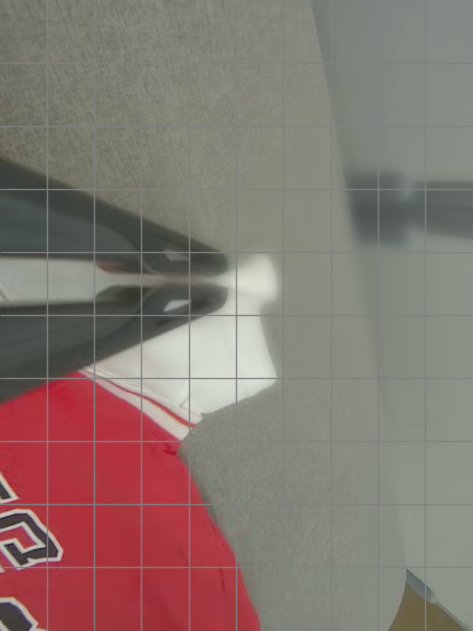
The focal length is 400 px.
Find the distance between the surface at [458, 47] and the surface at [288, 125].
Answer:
30.4cm
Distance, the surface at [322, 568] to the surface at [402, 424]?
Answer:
47.0cm
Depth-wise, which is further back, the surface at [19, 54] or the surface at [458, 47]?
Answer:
the surface at [458, 47]
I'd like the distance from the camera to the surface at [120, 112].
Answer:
17.7cm
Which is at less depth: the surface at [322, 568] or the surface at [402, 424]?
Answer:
the surface at [322, 568]
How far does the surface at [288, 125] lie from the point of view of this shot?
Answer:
23.9cm
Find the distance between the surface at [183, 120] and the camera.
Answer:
19.5cm
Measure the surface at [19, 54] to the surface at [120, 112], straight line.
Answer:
4.7cm
